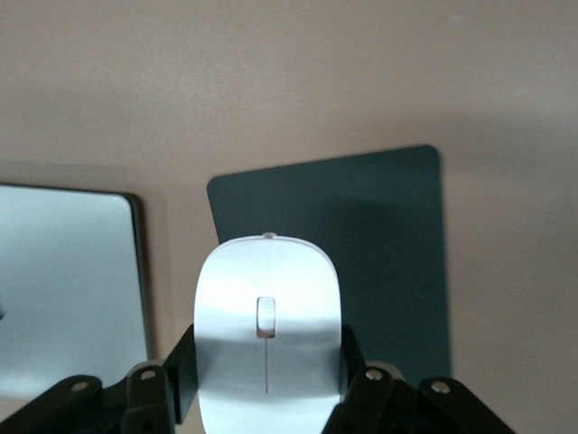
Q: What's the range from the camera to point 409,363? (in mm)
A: 272 mm
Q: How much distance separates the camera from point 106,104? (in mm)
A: 249 mm
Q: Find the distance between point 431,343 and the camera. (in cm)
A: 26.4 cm
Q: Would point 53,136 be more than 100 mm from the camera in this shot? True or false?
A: true
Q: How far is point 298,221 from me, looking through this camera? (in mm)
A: 250 mm
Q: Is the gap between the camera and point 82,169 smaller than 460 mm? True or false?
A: true
